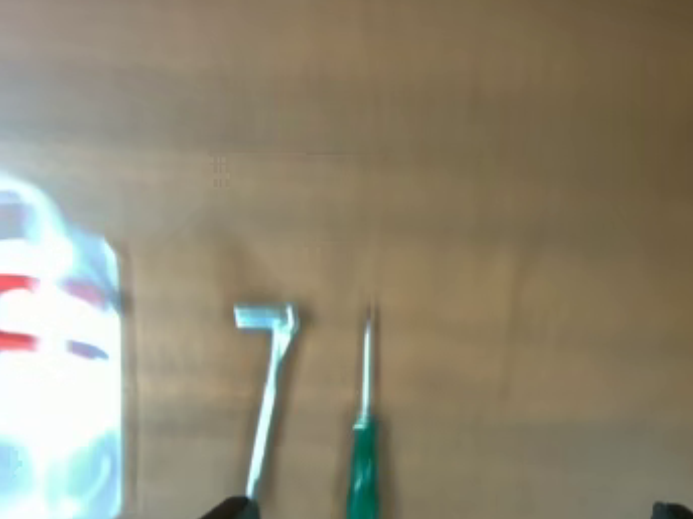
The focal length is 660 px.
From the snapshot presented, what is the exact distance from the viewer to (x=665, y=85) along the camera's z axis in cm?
39.9

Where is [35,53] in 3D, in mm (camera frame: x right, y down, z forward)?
(-186, -125, 437)

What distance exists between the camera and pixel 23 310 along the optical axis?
411 mm

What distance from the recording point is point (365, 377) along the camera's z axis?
1.264 ft

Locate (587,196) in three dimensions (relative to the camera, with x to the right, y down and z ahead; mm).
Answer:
(150, -40, 392)

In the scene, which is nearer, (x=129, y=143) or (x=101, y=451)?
(x=101, y=451)

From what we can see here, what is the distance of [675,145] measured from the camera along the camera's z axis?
1.288ft

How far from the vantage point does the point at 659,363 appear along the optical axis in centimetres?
37.1

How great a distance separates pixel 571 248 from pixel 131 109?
281 millimetres

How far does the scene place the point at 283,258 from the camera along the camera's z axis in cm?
40.3

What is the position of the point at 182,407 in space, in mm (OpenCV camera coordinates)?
(-93, 86, 393)

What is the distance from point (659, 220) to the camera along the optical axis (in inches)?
15.18

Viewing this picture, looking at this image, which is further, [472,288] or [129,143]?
[129,143]

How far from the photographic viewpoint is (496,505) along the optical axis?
0.367 meters

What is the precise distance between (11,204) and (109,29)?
0.400ft

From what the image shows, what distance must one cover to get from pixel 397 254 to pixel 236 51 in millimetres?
162

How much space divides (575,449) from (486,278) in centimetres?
11.5

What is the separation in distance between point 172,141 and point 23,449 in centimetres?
19.7

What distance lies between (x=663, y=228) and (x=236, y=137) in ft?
0.886

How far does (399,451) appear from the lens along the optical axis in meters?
0.378

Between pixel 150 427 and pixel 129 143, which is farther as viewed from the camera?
pixel 129 143
